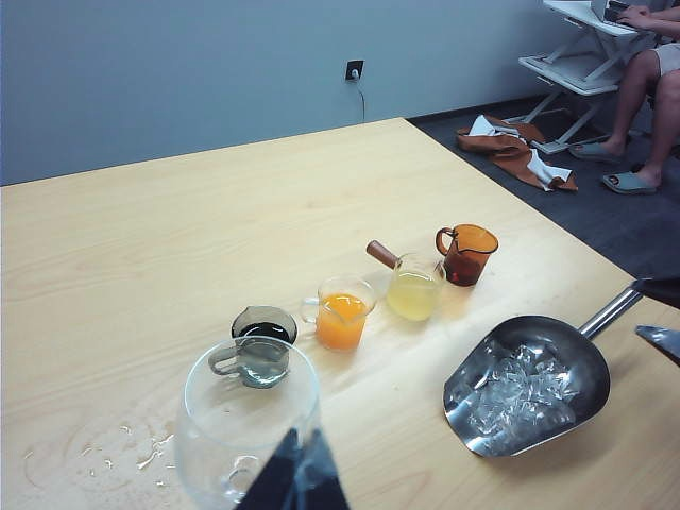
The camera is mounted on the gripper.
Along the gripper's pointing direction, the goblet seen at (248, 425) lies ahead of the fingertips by 0.240 m.
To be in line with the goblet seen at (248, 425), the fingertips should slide 0.083 m to the left.
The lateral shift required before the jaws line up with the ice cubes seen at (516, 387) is 0.170 m to the right.
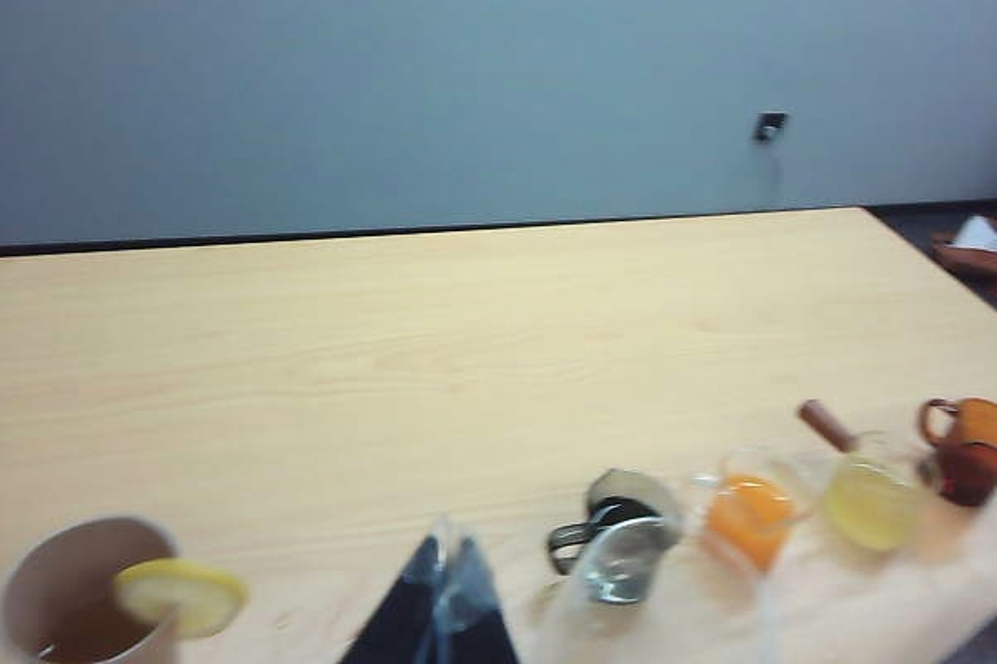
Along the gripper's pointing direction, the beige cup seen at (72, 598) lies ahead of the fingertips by 0.173 m.
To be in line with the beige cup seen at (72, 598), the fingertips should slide 0.206 m to the left.
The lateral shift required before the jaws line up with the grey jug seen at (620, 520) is 0.067 m to the right.
